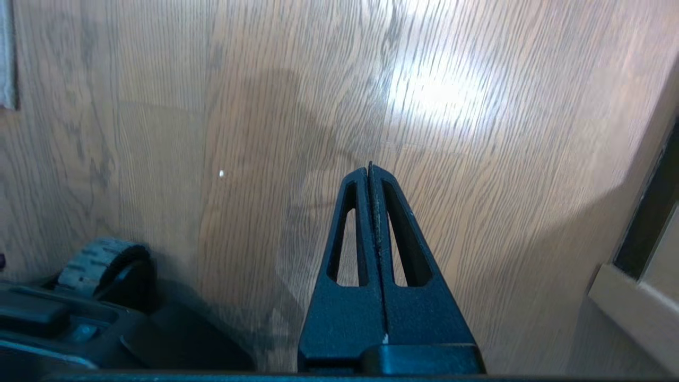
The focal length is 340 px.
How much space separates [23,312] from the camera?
1.104 ft

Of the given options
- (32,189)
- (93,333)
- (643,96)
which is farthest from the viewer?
(32,189)

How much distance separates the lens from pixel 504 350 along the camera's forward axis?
1.886ft

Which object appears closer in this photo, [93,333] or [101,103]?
[93,333]

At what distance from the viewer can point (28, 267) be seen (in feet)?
1.90

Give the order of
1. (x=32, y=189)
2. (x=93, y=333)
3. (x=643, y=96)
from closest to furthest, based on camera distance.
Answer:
(x=93, y=333)
(x=643, y=96)
(x=32, y=189)

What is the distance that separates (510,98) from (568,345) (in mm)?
436

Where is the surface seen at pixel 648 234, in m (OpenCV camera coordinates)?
(0.432, 0.059, 0.457)

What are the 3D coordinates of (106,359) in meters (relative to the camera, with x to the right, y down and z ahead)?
(-0.222, 0.162, 0.322)

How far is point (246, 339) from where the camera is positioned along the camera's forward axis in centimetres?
59.0

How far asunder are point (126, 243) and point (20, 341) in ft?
0.66

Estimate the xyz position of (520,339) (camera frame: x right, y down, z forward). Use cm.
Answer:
(31.3, 25.3, 56.8)

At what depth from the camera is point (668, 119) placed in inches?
18.29

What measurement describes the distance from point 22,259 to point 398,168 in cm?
65.2

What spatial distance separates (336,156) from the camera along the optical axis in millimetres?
498

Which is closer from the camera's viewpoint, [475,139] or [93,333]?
[93,333]

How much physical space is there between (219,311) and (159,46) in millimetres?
426

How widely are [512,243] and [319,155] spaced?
329 mm

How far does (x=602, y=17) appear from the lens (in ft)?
1.43

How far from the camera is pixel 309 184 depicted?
1.677 feet

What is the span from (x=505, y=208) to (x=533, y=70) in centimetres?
19.8

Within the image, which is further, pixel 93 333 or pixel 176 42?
pixel 176 42

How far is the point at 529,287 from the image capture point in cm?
54.0
